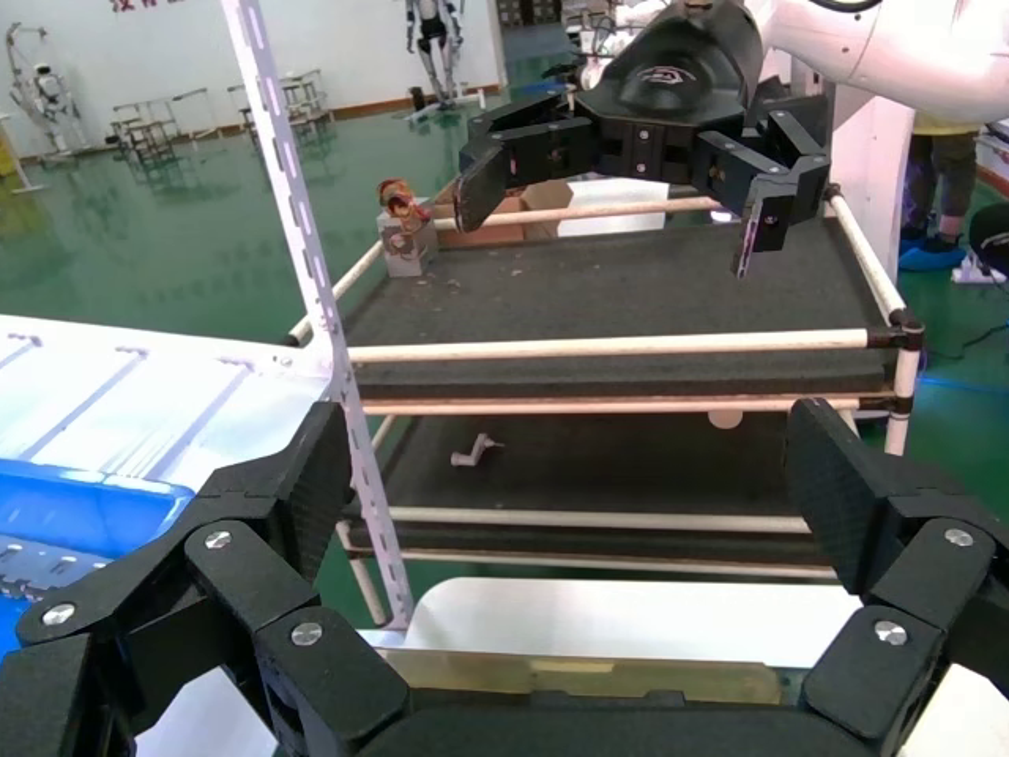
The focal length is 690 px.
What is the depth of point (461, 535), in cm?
147.9
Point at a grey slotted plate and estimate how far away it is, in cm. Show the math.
Position in the image: (5, 562)
Opposite edges: (15, 598), (28, 540)
Size in pixels = sqrt((28 - 15)^2 + (598 - 540)^2) = 59 px
Real size: about 3.9 cm
Distance = focal length * real size / size in pixels = 690 * 3.9 / 59 = 45.6 cm
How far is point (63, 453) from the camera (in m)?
0.579
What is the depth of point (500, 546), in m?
1.448
